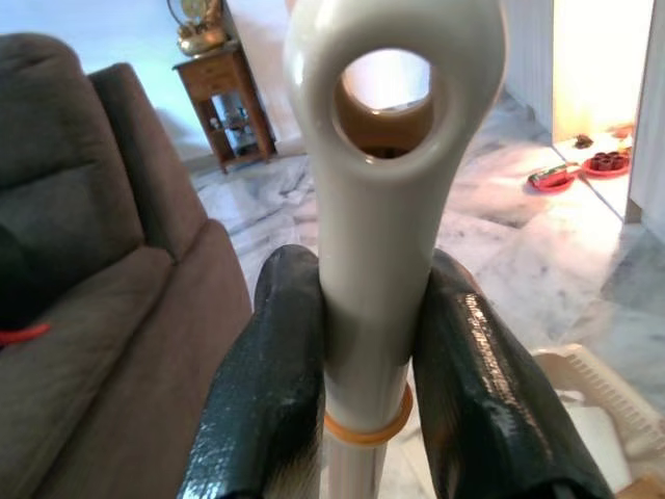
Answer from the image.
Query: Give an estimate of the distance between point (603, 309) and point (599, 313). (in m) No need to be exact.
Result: The distance is about 0.02m.
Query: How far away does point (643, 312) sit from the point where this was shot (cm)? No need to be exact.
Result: 94cm, roughly.
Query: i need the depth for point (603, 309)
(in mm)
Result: I'd estimate 979mm.
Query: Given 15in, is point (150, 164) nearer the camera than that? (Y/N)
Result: N
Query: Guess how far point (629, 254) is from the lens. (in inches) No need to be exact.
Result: It's 44in away.
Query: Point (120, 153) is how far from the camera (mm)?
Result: Its depth is about 789mm.
